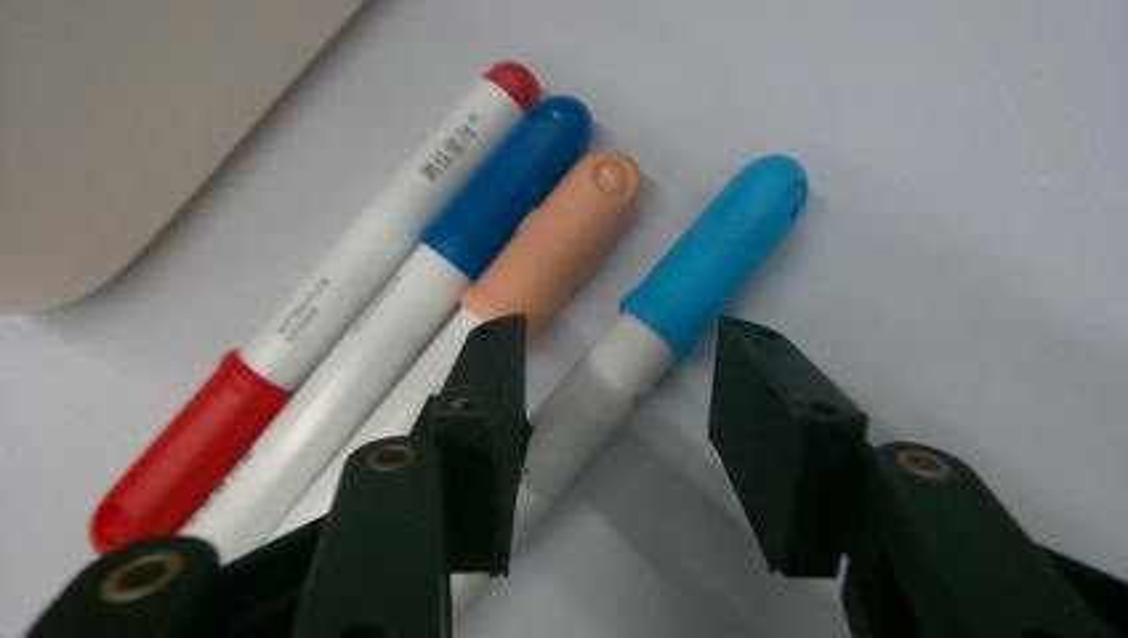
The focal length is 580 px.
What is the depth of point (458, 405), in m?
0.072
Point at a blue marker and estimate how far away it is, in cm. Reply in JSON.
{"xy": [405, 315], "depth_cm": 11.7}
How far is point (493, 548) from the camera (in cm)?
7.3
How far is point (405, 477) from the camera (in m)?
0.065
